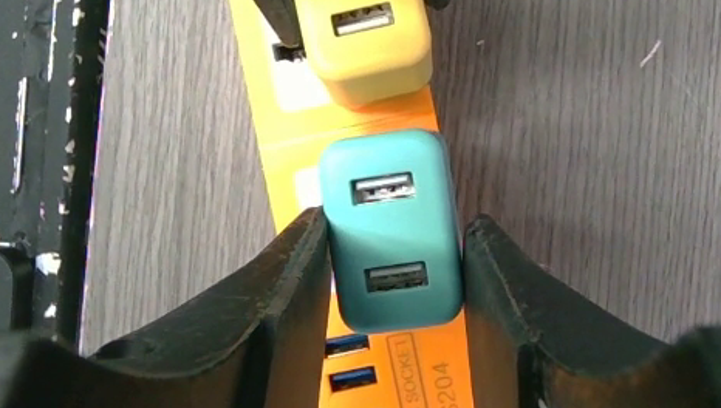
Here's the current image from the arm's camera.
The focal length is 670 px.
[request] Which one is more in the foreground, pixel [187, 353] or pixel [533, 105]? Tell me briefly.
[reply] That's pixel [187, 353].
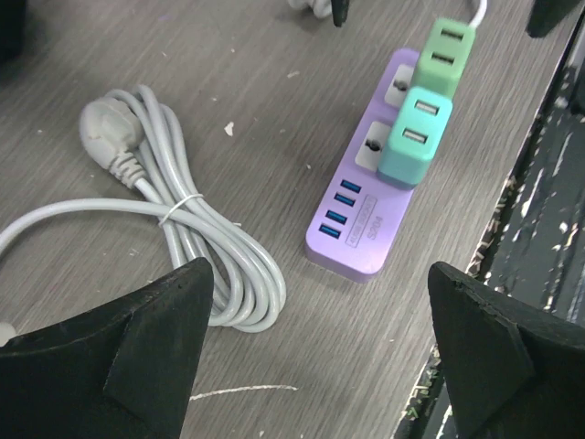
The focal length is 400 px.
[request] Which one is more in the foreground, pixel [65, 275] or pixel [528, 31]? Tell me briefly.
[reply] That's pixel [528, 31].
